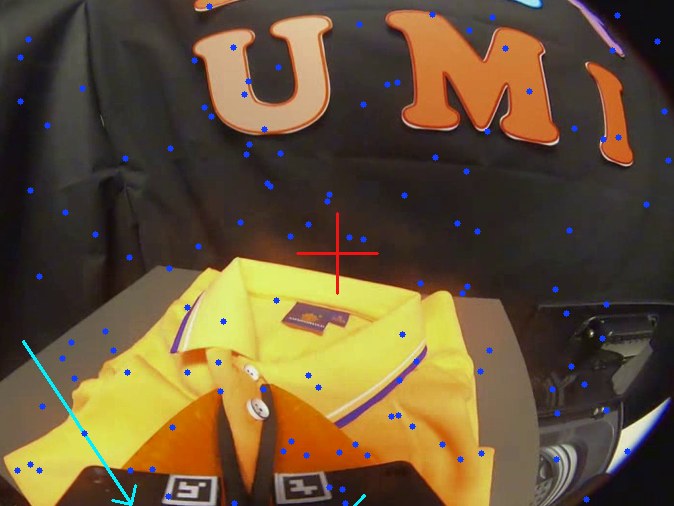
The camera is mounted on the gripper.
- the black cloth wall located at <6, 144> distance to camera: 31 cm.
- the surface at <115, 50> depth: 47 cm.
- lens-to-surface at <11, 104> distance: 29 cm.
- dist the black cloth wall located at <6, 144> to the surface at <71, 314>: 50 cm.
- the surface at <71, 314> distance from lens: 54 cm.
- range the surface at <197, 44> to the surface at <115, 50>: 23 cm.
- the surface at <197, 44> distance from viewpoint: 52 cm.
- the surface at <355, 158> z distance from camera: 64 cm.
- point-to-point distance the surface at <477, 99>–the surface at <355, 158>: 32 cm.
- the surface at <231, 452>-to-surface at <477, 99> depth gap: 44 cm.
